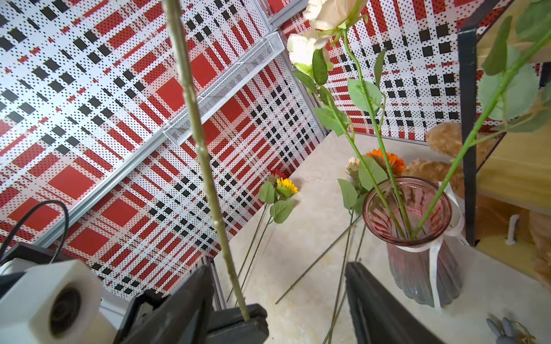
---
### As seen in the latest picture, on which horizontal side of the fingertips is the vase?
right

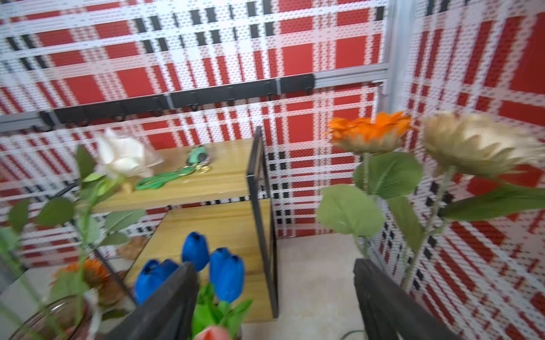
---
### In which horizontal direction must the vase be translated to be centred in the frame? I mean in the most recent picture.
right

